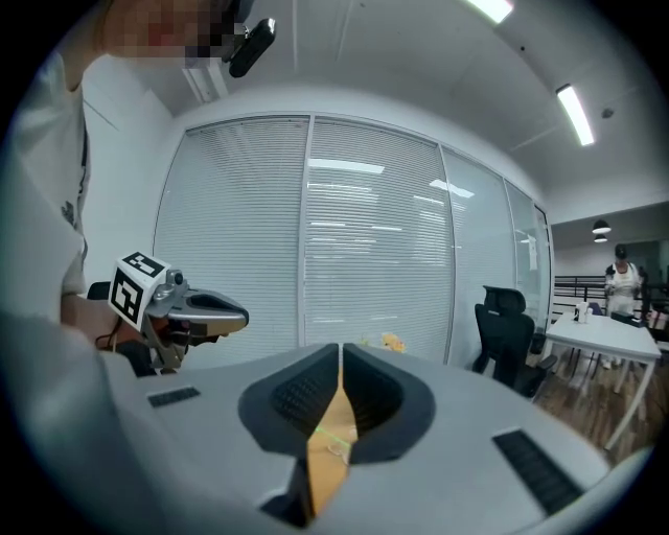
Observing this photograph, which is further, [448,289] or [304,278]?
[448,289]

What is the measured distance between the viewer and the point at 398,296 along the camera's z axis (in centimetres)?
97.0

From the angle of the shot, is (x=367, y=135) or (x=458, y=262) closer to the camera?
(x=367, y=135)

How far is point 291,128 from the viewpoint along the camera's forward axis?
2.912 ft

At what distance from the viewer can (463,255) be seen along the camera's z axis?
1.07m

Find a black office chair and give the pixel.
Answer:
(504, 323)

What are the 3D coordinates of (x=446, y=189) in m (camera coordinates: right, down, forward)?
(0.886, -0.623, 1.063)

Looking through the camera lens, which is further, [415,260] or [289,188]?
[415,260]

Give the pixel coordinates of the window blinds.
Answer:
[366, 230]

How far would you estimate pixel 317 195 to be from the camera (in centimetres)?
89.9

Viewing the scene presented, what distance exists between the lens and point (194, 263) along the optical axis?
77.8 centimetres

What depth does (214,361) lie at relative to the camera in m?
0.77

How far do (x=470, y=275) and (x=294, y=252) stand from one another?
4.520 ft

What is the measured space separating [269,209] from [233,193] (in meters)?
0.27

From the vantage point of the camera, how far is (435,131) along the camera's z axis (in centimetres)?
108.2

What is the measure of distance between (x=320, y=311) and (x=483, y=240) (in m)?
1.52

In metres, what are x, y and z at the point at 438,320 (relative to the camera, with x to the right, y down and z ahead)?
(0.747, 0.404, 1.026)

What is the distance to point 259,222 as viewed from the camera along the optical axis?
2.785 ft

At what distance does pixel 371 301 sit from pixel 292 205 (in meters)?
0.75
